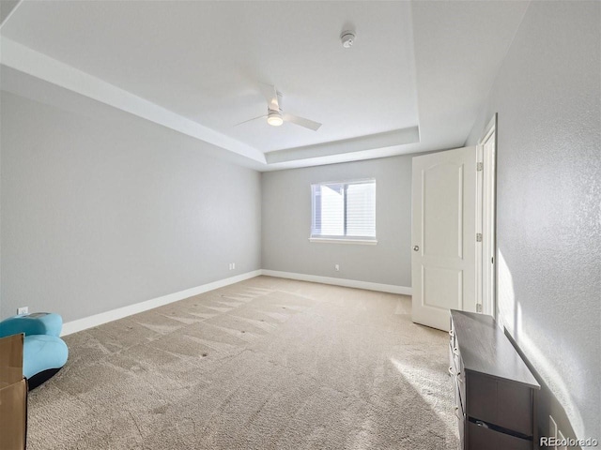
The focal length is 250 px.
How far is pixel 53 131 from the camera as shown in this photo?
109 inches

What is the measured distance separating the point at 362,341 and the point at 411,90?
275cm

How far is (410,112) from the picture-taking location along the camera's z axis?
10.8 feet

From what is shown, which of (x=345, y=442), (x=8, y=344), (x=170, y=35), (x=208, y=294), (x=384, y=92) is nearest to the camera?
(x=8, y=344)

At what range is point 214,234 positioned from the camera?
480 centimetres

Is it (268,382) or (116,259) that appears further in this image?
(116,259)

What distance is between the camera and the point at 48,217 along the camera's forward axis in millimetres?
2756

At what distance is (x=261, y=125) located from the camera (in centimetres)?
372

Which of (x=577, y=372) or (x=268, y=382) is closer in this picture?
(x=577, y=372)

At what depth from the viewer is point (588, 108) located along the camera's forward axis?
88cm

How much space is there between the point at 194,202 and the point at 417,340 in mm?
3886

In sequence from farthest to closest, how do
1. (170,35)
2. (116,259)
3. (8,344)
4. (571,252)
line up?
(116,259) > (170,35) > (571,252) > (8,344)

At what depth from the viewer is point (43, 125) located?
2709mm

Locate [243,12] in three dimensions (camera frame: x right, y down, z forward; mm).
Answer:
(-387, -1449, 1728)

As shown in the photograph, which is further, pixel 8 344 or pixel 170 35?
pixel 170 35

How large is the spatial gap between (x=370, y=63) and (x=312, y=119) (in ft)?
4.34

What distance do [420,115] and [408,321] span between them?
2.52 m

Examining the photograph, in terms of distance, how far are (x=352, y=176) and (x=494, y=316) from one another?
343 cm

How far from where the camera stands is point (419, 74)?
6.81 feet

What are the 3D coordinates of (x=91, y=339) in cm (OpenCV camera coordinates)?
(-225, 124, 273)

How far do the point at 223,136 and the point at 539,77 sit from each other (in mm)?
3886

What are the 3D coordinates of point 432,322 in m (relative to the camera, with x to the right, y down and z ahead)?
(1.59, 1.19, 3.06)

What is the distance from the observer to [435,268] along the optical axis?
307cm
